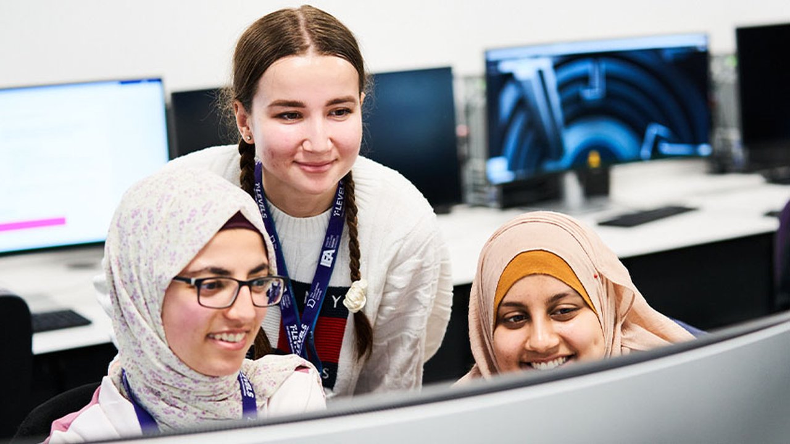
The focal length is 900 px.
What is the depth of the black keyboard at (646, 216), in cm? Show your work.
Edges: (602, 225), (691, 207)
True size ≈ 27.1 cm
Size in pixels = sqrt((691 - 602)^2 + (225 - 207)^2) = 91 px
Distance = focal length * true size / size in pixels = 900 * 27.1 / 91 = 268.0 cm
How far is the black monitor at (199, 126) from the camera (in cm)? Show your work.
Edges: (201, 89), (201, 149)
True size ≈ 15.7 cm
Size in pixels = 149 - 89 = 60 px
Distance = focal length * true size / size in pixels = 900 * 15.7 / 60 = 235.5 cm
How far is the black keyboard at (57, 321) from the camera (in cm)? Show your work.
Edges: (32, 327), (90, 319)
True size ≈ 12.6 cm
Size in pixels = sqrt((90 - 32)^2 + (327 - 319)^2) = 59 px
Distance = focal length * true size / size in pixels = 900 * 12.6 / 59 = 192.2 cm
